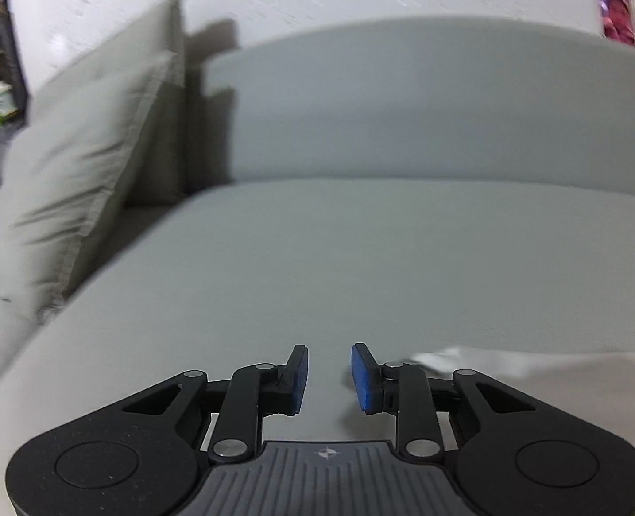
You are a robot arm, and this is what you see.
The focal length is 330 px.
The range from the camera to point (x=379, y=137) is 42.5 cm.
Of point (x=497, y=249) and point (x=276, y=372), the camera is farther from point (x=497, y=249).
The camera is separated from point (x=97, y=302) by 31.7 cm.
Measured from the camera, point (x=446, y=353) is 19.1 cm away.
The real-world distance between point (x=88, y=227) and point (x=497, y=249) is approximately 48.7 cm.
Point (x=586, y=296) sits 19.9 cm from the camera.
